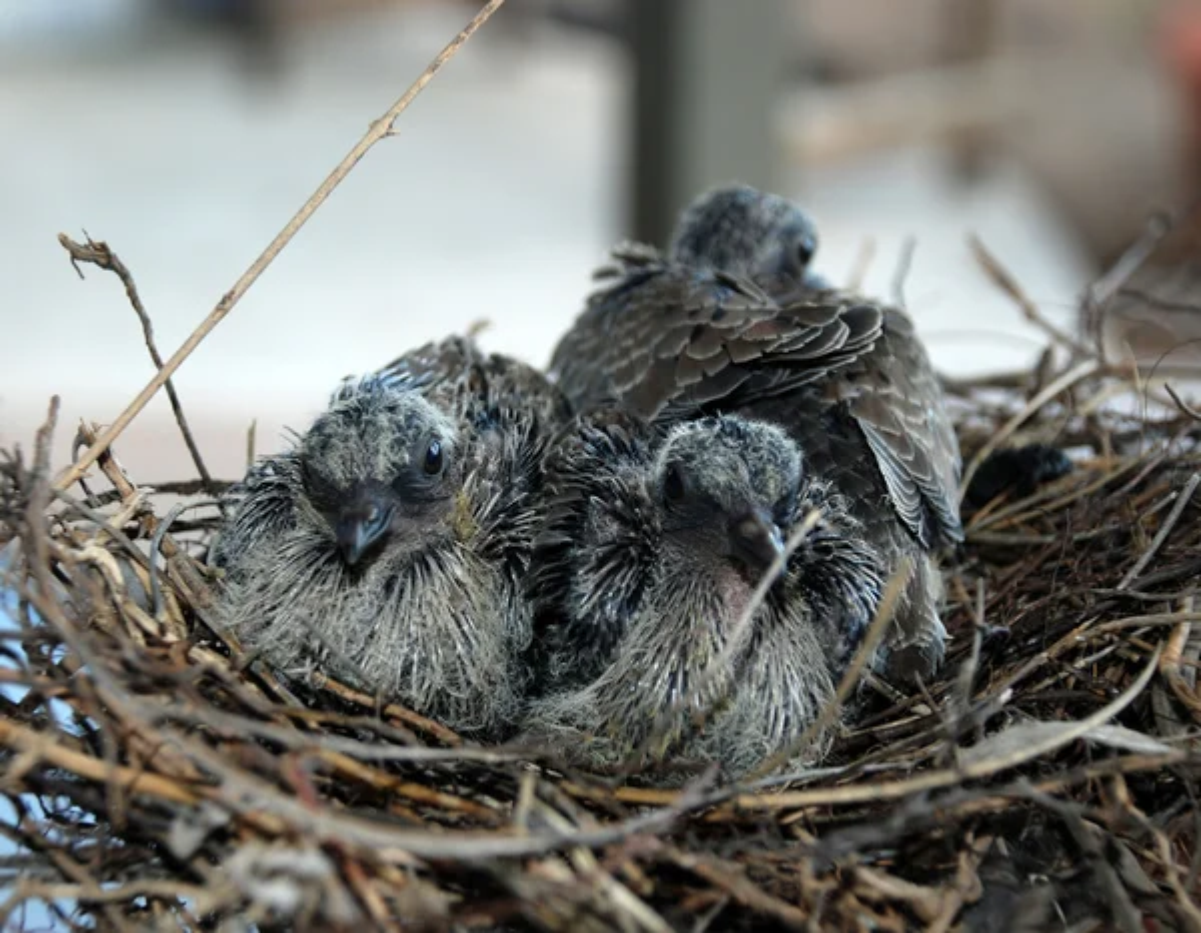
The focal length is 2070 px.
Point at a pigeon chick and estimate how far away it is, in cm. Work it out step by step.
Location: (783, 379)
Endpoints: (623, 247), (951, 543)
Size in pixels = sqrt((951 - 623)^2 + (543 - 247)^2) = 442 px
Real size ≈ 10.5 cm
Distance = focal length * real size / size in pixels = 2070 * 10.5 / 442 = 49.2 cm
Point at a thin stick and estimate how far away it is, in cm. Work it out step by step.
Location: (131, 287)
Endpoints: (89, 237), (215, 493)
Size in pixels = sqrt((215 - 89)^2 + (493 - 237)^2) = 285 px
Real size ≈ 6.2 cm
Distance = focal length * real size / size in pixels = 2070 * 6.2 / 285 = 45.0 cm
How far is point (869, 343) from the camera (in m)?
0.49
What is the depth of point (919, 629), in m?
0.45
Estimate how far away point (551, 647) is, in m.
0.45
